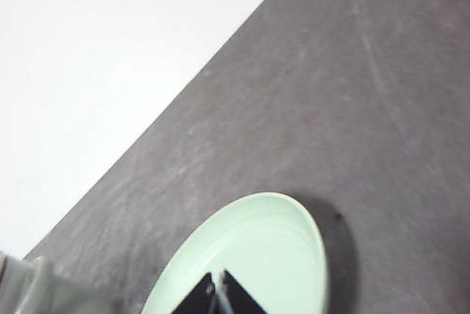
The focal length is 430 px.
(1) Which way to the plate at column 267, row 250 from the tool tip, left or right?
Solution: right
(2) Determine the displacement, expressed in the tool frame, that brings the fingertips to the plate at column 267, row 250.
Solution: right: 3.9 centimeters, down: 8.3 centimeters, forward: 17.8 centimeters
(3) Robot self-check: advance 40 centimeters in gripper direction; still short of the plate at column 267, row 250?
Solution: nope
